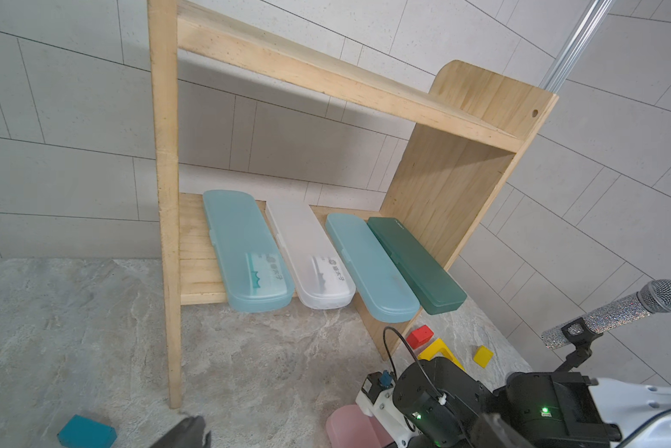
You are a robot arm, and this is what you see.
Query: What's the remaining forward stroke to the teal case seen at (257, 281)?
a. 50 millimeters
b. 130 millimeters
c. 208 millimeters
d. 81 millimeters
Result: c
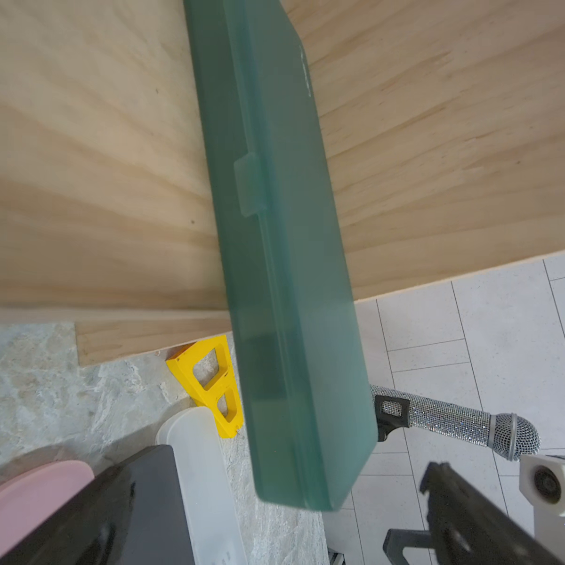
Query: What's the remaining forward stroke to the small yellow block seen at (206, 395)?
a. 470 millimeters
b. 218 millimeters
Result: b
